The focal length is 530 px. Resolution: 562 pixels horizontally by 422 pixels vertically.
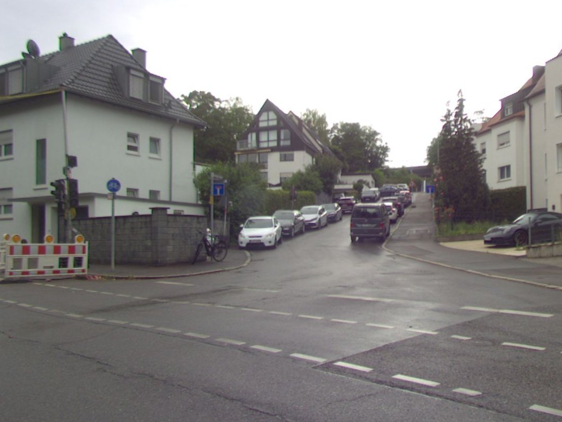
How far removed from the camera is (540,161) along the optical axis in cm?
3068

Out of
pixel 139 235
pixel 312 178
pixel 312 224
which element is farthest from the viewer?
pixel 312 178

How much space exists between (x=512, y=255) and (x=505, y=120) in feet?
105

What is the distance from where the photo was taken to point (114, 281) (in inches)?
618

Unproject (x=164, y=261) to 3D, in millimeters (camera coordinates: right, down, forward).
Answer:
(-3889, 1671, 18437)

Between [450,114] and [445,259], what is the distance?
16.1 m

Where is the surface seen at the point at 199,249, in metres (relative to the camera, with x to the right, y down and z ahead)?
(-2.82, 1.32, 19.03)

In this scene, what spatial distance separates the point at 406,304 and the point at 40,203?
22.7 metres

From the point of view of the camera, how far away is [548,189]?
29940 millimetres

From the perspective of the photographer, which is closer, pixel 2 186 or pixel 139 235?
pixel 139 235

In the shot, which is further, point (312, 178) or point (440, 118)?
point (312, 178)

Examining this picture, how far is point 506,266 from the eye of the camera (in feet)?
50.9

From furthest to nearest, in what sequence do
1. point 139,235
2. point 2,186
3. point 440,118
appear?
1. point 440,118
2. point 2,186
3. point 139,235

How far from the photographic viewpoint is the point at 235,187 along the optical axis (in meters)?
28.6

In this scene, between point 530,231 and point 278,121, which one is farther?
point 278,121

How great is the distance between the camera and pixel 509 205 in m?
32.9

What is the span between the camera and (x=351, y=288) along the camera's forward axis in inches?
471

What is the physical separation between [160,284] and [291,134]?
2221 inches

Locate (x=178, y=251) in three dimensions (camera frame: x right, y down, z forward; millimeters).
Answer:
(-3490, 1372, 18883)

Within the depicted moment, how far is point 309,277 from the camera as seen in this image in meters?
14.6

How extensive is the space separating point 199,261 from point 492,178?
3577cm

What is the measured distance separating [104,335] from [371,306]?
69.6 feet

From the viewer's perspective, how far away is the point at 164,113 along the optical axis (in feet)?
100
